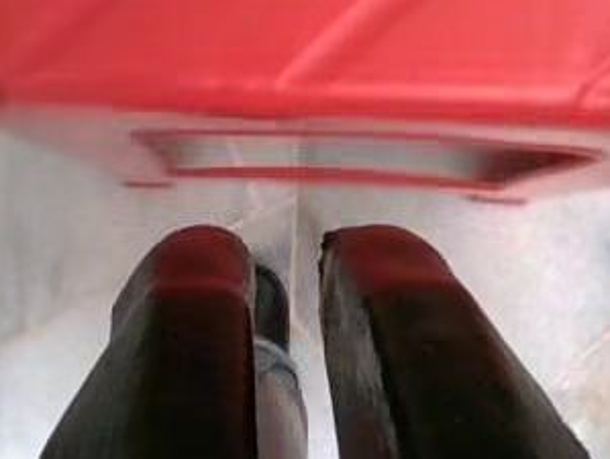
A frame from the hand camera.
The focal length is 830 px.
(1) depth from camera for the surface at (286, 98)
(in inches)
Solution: about 7.6 inches
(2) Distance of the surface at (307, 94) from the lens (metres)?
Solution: about 0.193 metres
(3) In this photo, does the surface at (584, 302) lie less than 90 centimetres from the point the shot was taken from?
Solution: yep
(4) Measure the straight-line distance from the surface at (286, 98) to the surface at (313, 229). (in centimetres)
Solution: about 43.1 centimetres
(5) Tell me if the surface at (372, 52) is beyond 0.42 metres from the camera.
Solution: nope
